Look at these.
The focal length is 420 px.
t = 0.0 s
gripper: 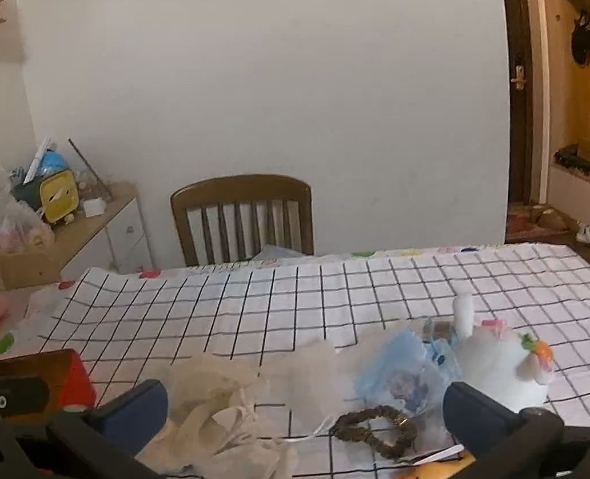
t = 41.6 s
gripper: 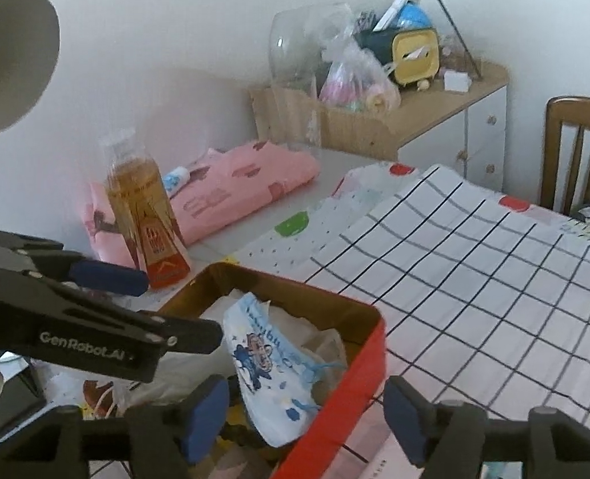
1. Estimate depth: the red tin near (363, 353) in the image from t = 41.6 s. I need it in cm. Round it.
29 cm
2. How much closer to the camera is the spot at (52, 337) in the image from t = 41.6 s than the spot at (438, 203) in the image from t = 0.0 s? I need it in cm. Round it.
131 cm
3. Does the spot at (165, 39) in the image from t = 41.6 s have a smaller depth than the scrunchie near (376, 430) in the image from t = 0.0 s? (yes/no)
No
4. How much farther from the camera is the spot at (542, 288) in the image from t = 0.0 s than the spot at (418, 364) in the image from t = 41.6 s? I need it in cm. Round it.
26 cm
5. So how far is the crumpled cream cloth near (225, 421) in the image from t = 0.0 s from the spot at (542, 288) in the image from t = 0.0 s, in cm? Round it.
53 cm
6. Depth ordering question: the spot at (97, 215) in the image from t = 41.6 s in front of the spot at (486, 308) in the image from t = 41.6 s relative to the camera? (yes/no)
No
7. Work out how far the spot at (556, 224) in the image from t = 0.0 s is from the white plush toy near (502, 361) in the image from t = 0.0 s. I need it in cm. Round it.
282 cm
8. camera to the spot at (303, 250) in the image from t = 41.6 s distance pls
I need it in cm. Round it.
51 cm
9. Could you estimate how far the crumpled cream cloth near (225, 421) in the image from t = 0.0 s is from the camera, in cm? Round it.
39 cm
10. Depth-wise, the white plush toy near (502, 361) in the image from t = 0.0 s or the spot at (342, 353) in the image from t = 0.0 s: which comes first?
The white plush toy near (502, 361) in the image from t = 0.0 s
